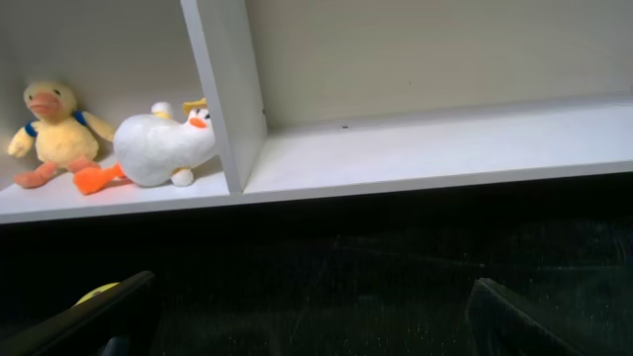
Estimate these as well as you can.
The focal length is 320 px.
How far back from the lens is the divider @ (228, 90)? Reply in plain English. The divider @ (228, 90) appears at a camera distance of 29.6 cm.
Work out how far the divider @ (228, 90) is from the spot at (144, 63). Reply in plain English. The divider @ (228, 90) and the spot at (144, 63) are 19.8 cm apart.
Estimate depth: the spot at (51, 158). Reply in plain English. In camera coordinates, the spot at (51, 158) has a depth of 40.0 cm.
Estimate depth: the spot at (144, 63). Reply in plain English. The distance from the camera to the spot at (144, 63) is 41.7 cm.
